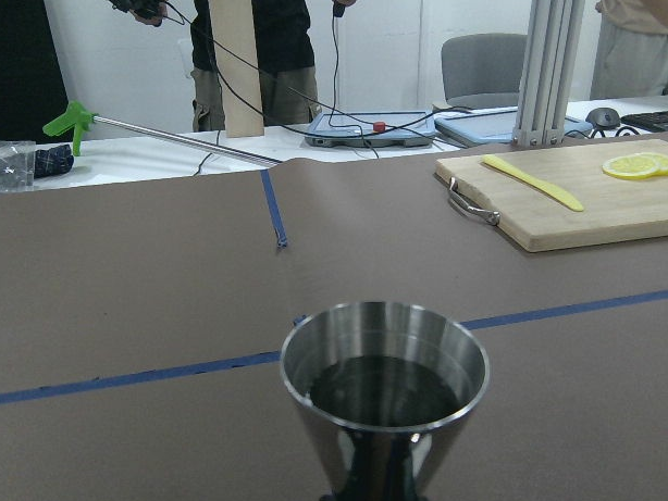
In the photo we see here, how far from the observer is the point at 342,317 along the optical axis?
0.205 m

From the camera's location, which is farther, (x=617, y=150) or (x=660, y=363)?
(x=617, y=150)

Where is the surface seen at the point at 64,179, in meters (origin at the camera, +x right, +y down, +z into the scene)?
(-0.537, -0.141, 1.014)

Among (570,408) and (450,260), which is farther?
(450,260)

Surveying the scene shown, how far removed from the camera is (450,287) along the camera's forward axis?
40.6 centimetres

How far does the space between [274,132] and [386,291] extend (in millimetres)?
968

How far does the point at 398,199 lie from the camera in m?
0.576

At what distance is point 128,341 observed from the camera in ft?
1.175

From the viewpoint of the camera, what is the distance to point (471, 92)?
2223mm

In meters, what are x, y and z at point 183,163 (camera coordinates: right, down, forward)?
(-0.319, -0.185, 1.078)

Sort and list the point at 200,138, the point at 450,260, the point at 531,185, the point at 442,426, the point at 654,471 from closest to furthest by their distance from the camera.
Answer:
the point at 442,426 → the point at 654,471 → the point at 450,260 → the point at 531,185 → the point at 200,138

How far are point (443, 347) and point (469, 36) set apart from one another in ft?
7.307

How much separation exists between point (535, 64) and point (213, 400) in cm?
60.9

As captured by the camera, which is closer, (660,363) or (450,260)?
(660,363)

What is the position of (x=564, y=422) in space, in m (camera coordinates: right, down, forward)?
(0.127, 0.095, 0.277)

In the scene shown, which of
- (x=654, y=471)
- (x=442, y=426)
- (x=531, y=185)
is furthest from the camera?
(x=531, y=185)

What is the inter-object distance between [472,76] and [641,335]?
2.063m

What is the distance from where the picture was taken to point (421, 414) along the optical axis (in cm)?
19.2

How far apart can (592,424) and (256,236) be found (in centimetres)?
33.6

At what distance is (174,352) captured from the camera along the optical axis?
1.132ft

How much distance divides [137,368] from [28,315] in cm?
12.7

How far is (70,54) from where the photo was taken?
7.322 feet

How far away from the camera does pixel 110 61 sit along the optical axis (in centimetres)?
227.6
